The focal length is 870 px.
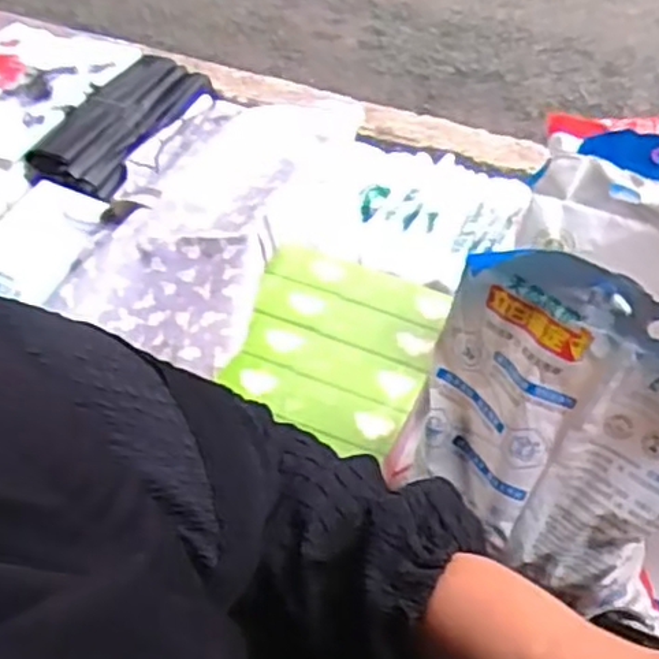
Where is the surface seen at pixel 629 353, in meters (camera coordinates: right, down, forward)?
(0.268, 0.021, 0.787)

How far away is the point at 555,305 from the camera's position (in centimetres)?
80.0

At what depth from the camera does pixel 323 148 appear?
1261mm

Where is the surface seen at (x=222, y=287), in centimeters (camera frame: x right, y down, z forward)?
(-12.8, -5.0, 102.9)

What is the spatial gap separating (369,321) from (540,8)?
5.894ft

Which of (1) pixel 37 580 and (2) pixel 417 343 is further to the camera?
(2) pixel 417 343

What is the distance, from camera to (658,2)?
2.526 m

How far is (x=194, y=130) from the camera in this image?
130.1 centimetres

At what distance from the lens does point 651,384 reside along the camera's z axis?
0.794 meters

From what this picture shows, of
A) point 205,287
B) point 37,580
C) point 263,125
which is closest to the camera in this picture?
point 37,580

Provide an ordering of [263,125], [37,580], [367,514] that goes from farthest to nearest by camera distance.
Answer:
[263,125] → [367,514] → [37,580]

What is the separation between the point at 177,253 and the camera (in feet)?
3.608

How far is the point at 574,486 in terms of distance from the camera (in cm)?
84.4

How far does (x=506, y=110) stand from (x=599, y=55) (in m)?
0.421

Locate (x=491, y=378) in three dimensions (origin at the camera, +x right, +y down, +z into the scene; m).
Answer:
(0.159, 0.048, 0.857)

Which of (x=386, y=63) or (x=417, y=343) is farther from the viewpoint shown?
(x=386, y=63)

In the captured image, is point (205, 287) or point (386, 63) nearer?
point (205, 287)

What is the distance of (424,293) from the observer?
1.122m

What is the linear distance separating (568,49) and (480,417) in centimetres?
185.7

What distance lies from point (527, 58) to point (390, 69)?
1.229 feet

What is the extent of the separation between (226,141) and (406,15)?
1419 mm

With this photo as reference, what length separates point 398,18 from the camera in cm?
244.4

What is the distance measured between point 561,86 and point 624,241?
1649mm
